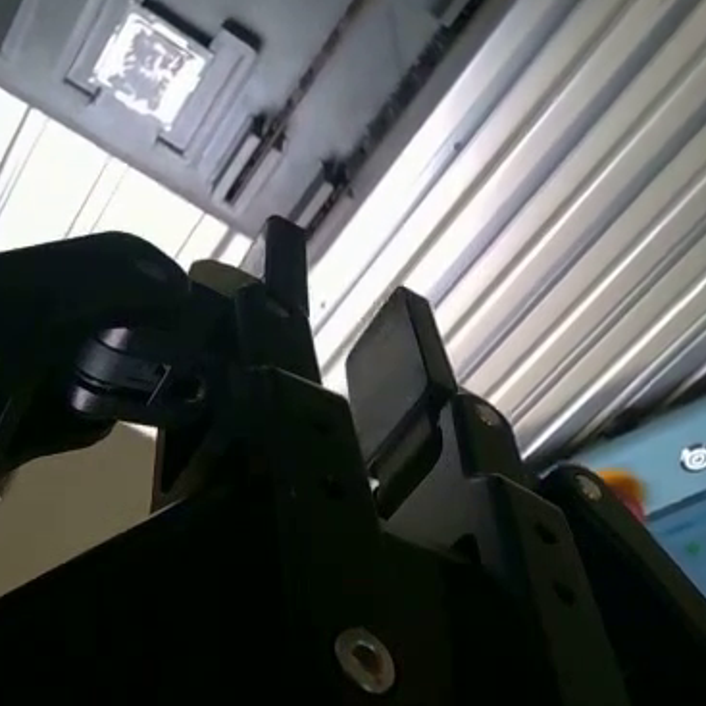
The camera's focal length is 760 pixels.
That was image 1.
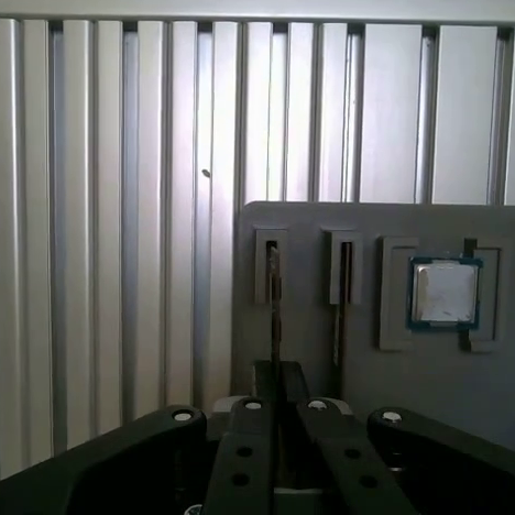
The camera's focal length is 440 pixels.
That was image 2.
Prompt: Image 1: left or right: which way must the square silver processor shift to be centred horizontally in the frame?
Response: right

